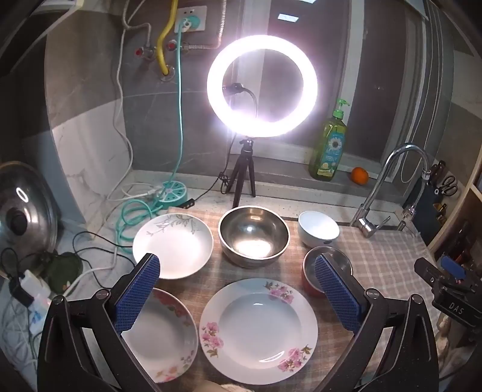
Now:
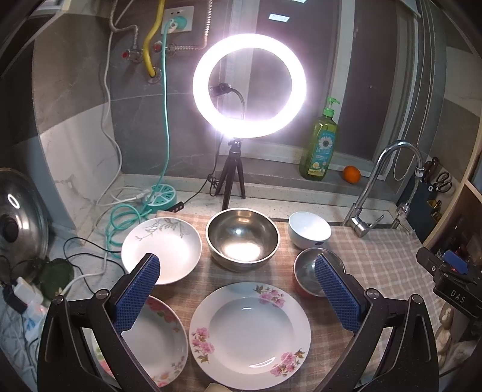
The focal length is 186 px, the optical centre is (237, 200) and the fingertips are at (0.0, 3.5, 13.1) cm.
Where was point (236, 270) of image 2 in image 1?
[247, 266]
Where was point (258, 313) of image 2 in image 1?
[268, 308]
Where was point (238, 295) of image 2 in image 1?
[248, 291]
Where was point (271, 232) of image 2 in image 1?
[282, 230]
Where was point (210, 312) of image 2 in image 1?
[220, 307]
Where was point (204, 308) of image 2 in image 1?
[214, 303]
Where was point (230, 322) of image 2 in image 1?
[240, 317]
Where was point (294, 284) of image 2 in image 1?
[303, 282]
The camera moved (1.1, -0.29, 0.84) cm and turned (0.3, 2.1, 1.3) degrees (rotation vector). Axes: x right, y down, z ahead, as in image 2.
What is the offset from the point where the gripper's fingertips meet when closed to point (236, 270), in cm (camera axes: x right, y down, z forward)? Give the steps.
In image 1: (247, 266)
Lens distortion: small
Corrected for the turn = (247, 266) rotated by (-0.3, -2.1, -1.3) degrees = (242, 267)
Shift in x = 242 - 236 = 6 px, too small to triangulate
Depth by eye ~ 32.6 cm
Right of the camera ~ -0.1 cm
Down from the camera ~ 12.8 cm
Offset = (right, down, depth) - fingertips = (-0.1, 12.8, 32.6) - (0.0, 3.5, 13.1) = (-0.1, 9.3, 19.5) cm
Between the fingers? no
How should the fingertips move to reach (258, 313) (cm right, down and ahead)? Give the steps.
In image 1: (268, 308)
Lens distortion: too large to triangulate
Depth by eye ~ 28.8 cm
Right of the camera ~ 3.8 cm
Down from the camera ~ 20.2 cm
Offset = (right, down, depth) - fingertips = (3.8, 20.2, 28.8) - (0.0, 3.5, 13.1) = (3.8, 16.7, 15.7) cm
Between the fingers? no
